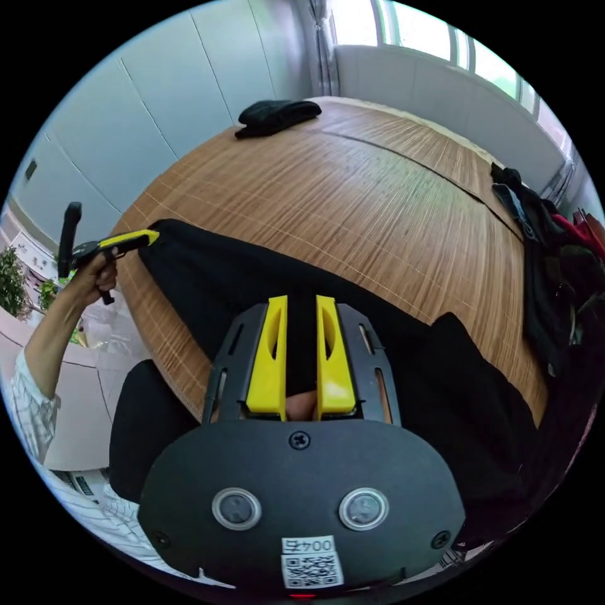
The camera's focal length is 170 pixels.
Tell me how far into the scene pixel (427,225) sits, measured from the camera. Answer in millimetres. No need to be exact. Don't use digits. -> Three hundred seventeen millimetres.
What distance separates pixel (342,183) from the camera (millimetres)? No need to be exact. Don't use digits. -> Three hundred seventy-three millimetres.
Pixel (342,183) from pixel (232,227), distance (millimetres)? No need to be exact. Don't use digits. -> Two hundred ninety-one millimetres.
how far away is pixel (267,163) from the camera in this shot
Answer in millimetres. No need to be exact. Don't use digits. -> Four hundred thirty-four millimetres.
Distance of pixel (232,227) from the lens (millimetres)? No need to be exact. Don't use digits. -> Three hundred fifty-six millimetres.
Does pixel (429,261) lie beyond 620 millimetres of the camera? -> No.
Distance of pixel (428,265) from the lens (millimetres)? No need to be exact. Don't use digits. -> Two hundred ninety millimetres.
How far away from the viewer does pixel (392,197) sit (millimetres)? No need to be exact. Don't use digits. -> Three hundred forty-nine millimetres.
